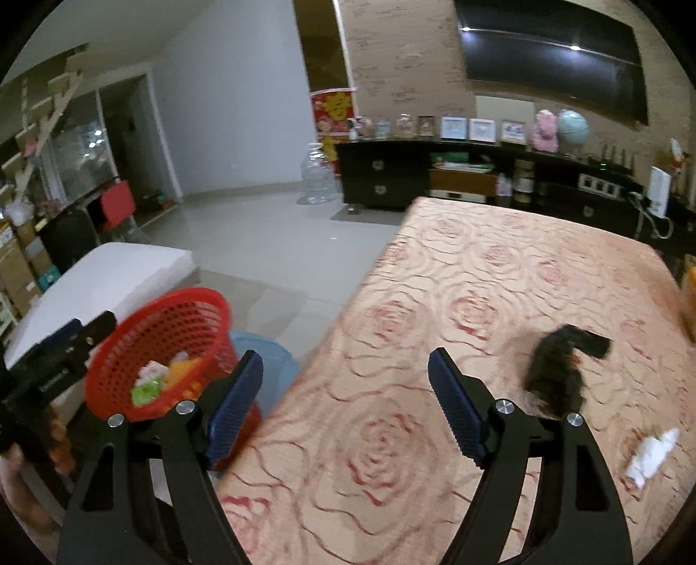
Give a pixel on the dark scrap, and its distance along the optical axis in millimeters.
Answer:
(555,376), 160 millimeters

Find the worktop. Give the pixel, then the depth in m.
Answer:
(457, 269), 0.360 m

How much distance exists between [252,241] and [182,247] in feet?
2.347

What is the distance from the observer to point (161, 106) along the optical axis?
223.5 cm

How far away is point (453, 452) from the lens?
0.564 ft

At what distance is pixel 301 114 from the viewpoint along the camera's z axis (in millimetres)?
1737

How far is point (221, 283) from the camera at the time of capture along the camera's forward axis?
122.6 cm

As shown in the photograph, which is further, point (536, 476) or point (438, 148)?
point (438, 148)

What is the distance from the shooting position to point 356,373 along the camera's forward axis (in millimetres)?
251

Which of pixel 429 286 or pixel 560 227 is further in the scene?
pixel 560 227

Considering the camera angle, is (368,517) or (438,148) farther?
(438,148)

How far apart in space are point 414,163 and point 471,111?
58.9cm

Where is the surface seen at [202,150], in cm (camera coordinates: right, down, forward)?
(-159.2, -152.2, 239.9)

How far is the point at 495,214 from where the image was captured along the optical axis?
0.491 metres

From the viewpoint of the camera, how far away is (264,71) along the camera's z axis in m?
1.590

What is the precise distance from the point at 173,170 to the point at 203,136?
3.191ft

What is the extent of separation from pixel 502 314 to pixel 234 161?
274.6cm

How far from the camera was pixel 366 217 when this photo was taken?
4.971 feet

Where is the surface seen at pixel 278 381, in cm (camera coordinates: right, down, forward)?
(-10.3, 14.5, 38.6)
